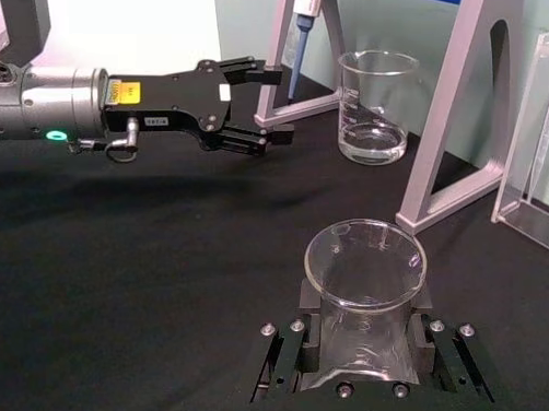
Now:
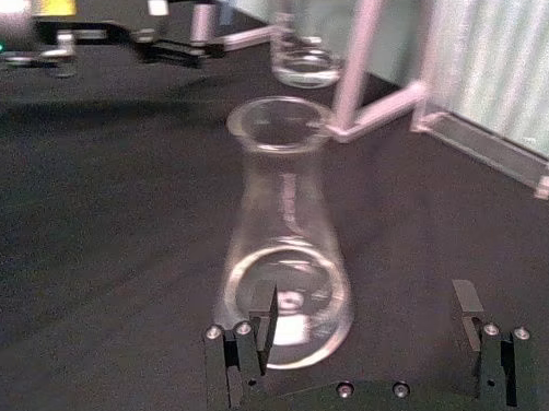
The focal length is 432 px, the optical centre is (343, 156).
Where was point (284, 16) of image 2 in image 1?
[350, 92]
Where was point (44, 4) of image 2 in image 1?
[112, 93]
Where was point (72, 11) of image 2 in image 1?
[139, 99]
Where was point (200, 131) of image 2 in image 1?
[260, 215]
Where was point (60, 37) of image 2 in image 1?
[126, 126]
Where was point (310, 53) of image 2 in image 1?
[377, 125]
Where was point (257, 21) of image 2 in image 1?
[323, 87]
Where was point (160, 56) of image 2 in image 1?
[225, 143]
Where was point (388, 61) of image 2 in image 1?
[459, 137]
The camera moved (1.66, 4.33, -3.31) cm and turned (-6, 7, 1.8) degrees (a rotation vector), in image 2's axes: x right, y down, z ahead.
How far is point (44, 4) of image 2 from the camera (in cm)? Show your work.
In image 1: (112, 93)
Lens distortion: small
Without the rotation = (112, 93) rotated by (6, -7, -1.8) degrees = (30, 48)
Parallax in y = 48 - 4 = 44 px
Pixels from centre = 48 - 156 = -108 px
Depth = (focal length × move down - pixels from centre × move ahead) / parallax = (432 × 4.33 - (-108) × (-3.31)) / 44 = (1870.56 - 357.48) / 44 = 1513.08 / 44 = 34.4 cm
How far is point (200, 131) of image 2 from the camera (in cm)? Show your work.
In image 1: (260, 215)
Lens distortion: small
Without the rotation = (260, 215) rotated by (6, -7, -1.8) degrees = (206, 174)
Parallax in y = 174 - 131 = 43 px
Pixels from centre = 174 - 156 = 18 px
Depth = (focal length × move down - pixels from centre × move ahead) / parallax = (432 × 4.33 - 18 × (-3.31)) / 43 = (1870.56 - (-59.58)) / 43 = 1930.14 / 43 = 44.9 cm
